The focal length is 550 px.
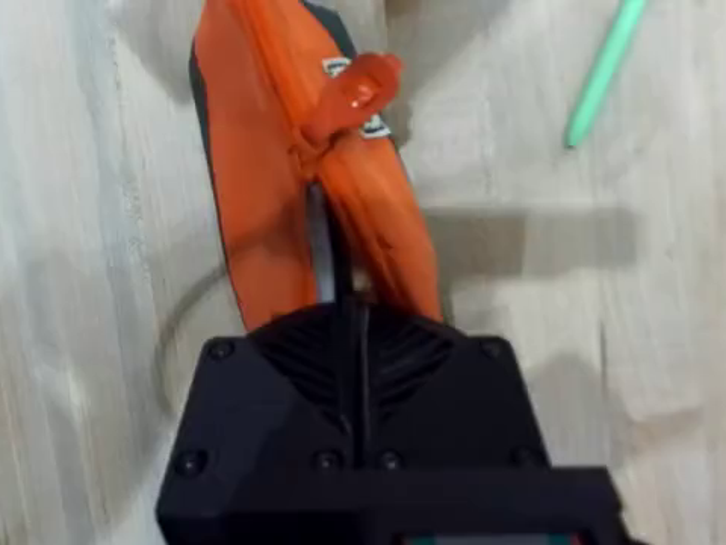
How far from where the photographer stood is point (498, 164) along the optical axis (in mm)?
272

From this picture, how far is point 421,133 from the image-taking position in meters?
0.272

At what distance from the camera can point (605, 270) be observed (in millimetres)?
275

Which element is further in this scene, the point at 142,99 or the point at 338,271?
the point at 142,99

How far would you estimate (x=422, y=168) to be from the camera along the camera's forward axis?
0.274m

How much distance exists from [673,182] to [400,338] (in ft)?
0.602

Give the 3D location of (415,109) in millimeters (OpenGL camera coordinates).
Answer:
(25, 80, -271)

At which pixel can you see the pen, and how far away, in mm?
(607,76), 259 mm

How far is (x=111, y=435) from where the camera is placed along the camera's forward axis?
302mm

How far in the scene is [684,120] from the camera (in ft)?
0.867

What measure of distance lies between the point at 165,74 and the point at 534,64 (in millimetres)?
182

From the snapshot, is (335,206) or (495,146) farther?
(495,146)

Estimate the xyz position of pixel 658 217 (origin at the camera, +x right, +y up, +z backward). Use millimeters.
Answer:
(143, 27, -270)

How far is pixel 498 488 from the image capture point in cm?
10.3

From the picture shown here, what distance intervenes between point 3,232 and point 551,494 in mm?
301

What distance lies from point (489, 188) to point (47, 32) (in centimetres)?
23.7

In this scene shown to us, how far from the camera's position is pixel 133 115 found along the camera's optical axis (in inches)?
11.00

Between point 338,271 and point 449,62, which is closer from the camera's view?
point 338,271
